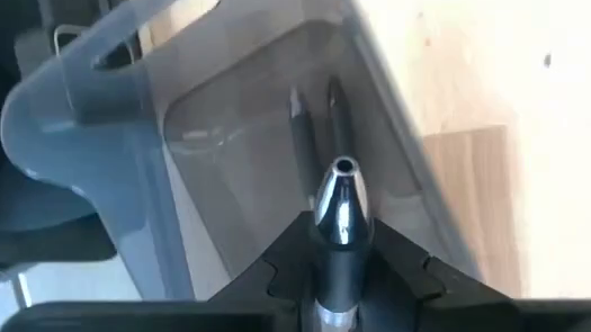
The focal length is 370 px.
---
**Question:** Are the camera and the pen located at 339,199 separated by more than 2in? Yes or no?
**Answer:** yes

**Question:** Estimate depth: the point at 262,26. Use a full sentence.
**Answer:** The camera sees the point at 262,26 at a depth of 7.1in.

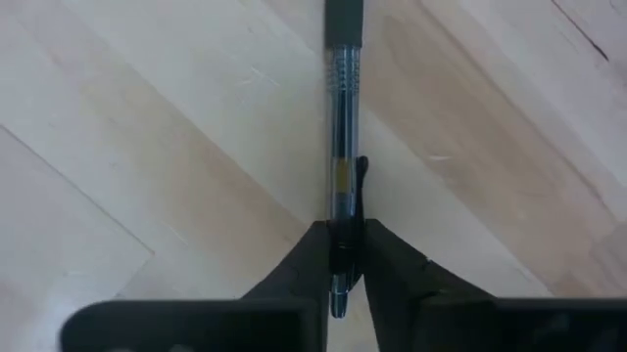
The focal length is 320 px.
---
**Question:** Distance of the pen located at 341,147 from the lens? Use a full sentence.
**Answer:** Along the camera's viewing axis, the pen located at 341,147 is 3.8in out.

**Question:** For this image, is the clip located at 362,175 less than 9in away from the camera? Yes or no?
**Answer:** yes

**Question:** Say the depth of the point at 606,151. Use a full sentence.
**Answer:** The z-distance from the camera to the point at 606,151 is 4.1in.

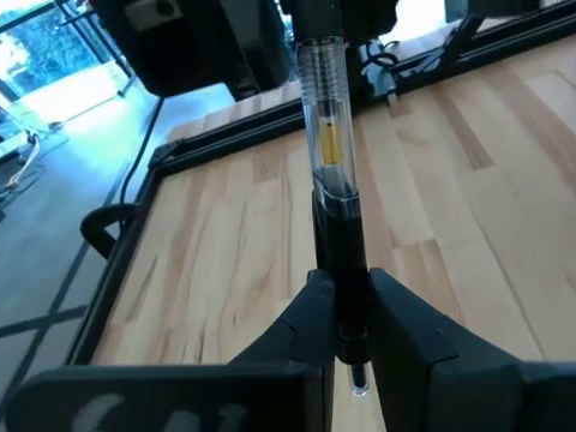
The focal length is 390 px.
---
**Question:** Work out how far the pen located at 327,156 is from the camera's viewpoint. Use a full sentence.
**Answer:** The pen located at 327,156 appears at a camera distance of 3.6in.

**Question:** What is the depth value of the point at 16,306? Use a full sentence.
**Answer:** The image puts the point at 16,306 at a depth of 88.5in.

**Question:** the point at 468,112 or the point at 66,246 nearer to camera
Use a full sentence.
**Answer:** Of the point at 468,112 and the point at 66,246, nearest the camera position is the point at 468,112.

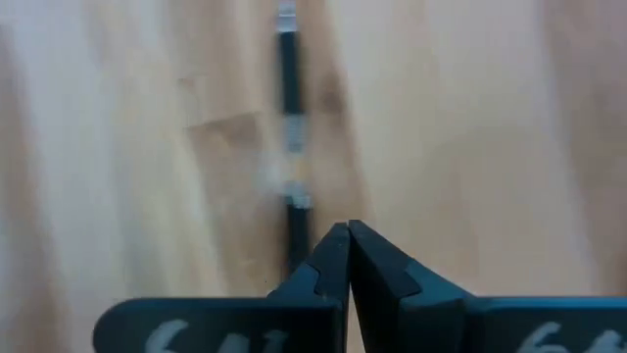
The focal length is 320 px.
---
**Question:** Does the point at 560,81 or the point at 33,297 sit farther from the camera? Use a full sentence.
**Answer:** Of the point at 560,81 and the point at 33,297, the one sitting further away is the point at 33,297.

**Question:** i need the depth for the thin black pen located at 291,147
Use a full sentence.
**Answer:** The camera is separated from the thin black pen located at 291,147 by 6.2in.

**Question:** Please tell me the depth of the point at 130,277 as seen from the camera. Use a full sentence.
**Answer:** In camera coordinates, the point at 130,277 has a depth of 6.8in.

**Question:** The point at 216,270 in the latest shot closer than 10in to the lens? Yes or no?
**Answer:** yes

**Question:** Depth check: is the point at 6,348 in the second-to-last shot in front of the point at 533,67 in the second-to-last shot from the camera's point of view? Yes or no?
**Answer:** no

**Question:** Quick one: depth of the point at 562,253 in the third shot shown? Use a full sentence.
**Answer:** The point at 562,253 in the third shot shown lies at roughly 12.4in from the camera.

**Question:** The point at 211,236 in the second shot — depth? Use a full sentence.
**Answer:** Relative to the camera, the point at 211,236 in the second shot sits at a depth of 4.2in.

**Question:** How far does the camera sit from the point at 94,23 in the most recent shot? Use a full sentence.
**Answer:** Along the camera's viewing axis, the point at 94,23 in the most recent shot is 6.9in out.

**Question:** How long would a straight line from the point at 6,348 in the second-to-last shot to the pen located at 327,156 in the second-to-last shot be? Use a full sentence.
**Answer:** The real-world distance between the point at 6,348 in the second-to-last shot and the pen located at 327,156 in the second-to-last shot is approximately 97.6in.

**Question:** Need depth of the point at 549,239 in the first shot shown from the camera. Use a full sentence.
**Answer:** The point at 549,239 in the first shot shown has a depth from the camera of 6.3in.

